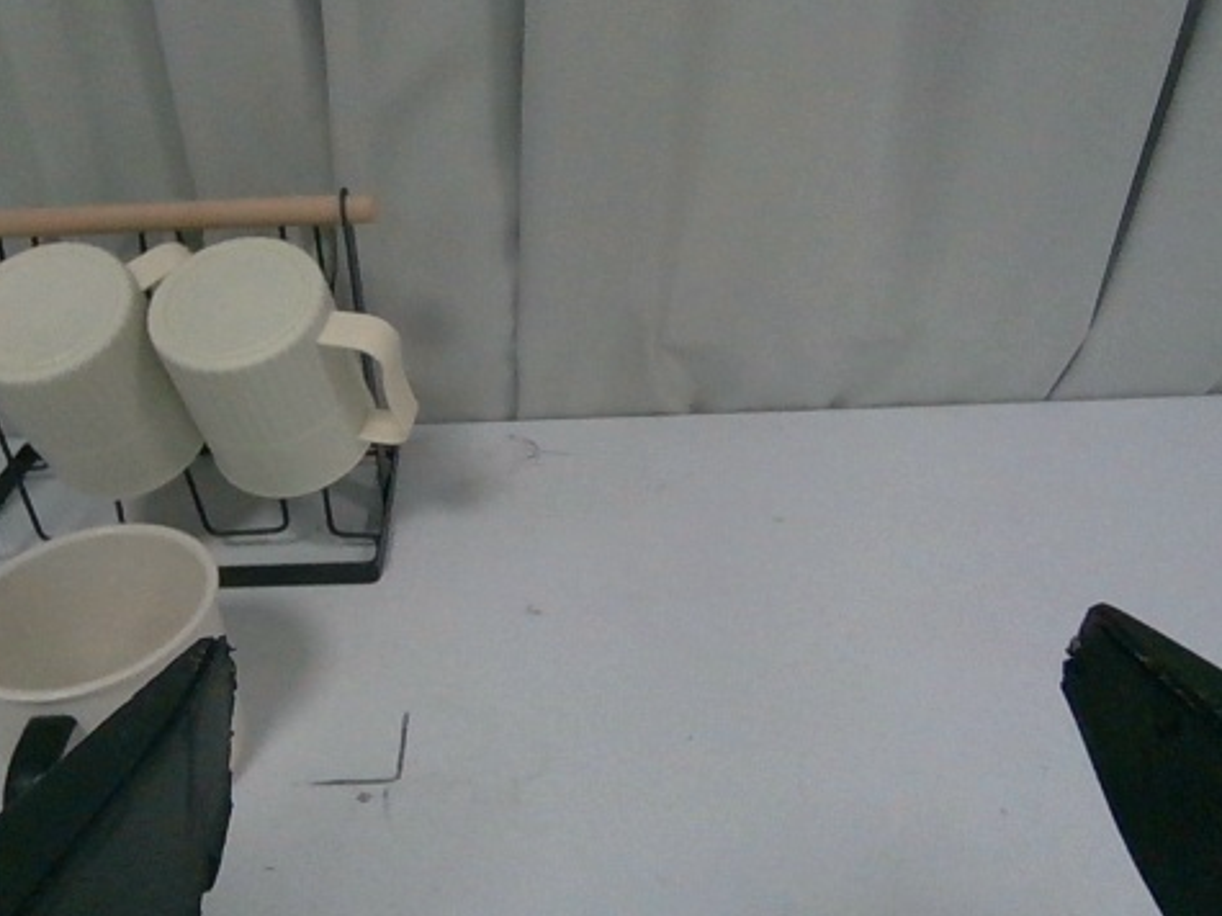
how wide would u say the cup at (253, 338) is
I'd put it at 86 millimetres.
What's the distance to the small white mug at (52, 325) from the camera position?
That's 412 millimetres.
